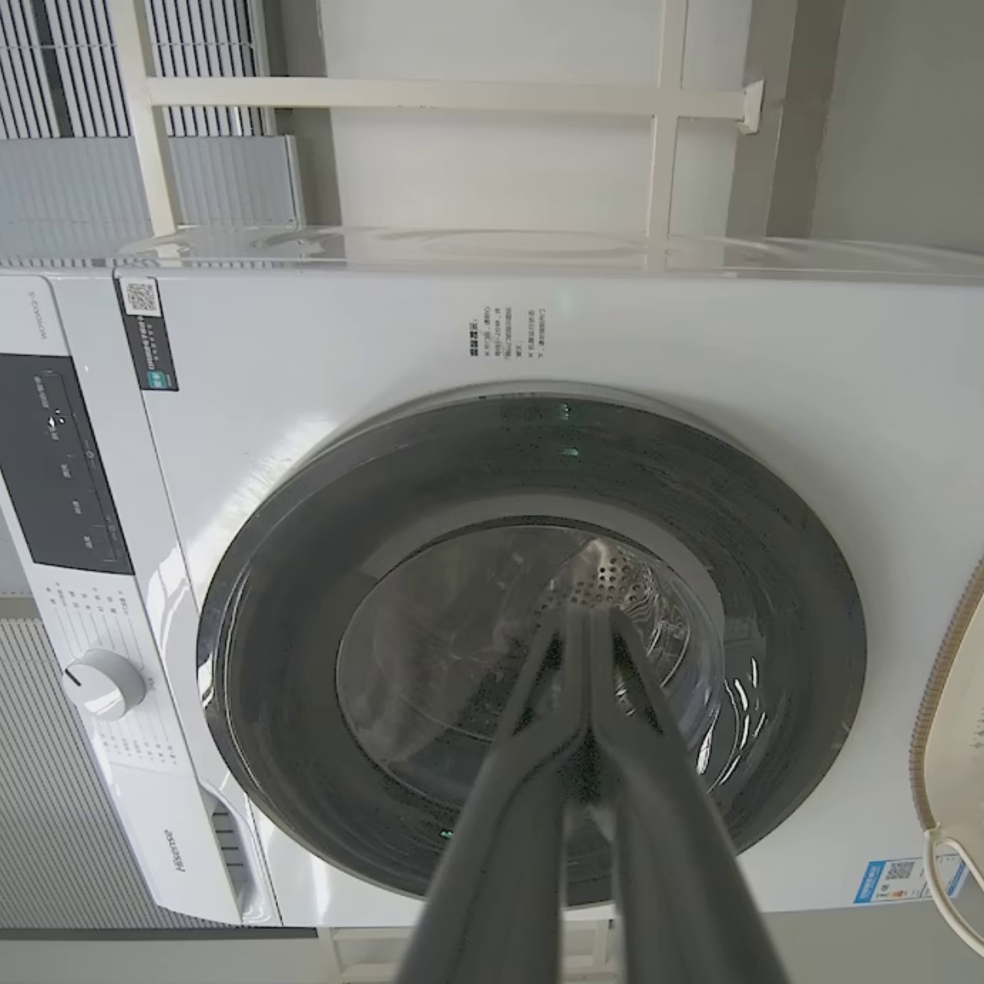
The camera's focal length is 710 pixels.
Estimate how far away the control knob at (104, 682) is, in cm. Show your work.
Real size ≈ 5.4 cm
Opposite edges: (82, 654), (127, 711)
Apparent size = sqrt((127 - 82)^2 + (711 - 654)^2) = 73 px
Distance from the camera = focal length * real size / apparent size = 710 * 5.4 / 73 = 52.5 cm
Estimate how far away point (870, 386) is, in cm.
43.1
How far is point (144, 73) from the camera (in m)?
0.892
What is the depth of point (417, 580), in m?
0.508
